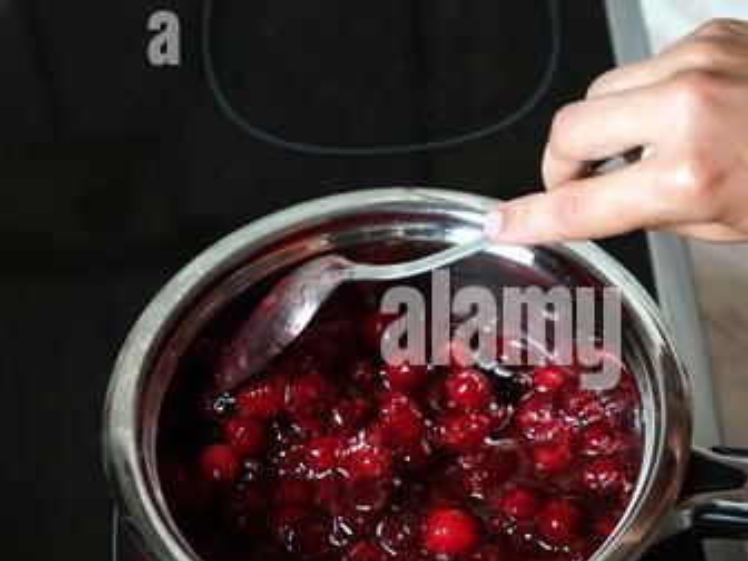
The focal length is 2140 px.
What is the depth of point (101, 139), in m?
0.842
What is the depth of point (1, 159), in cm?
83.2
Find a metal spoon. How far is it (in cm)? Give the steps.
Location: (308, 301)
Edge pixels: (217, 366), (481, 234)
Span in pixels = √((481 − 217)² + (366 − 234)²) = 295 px
Actual span ≈ 9.9 cm
Distance = focal length × actual span / span in pixels = 2140 × 9.9 / 295 = 71.8 cm
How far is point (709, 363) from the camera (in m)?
0.763
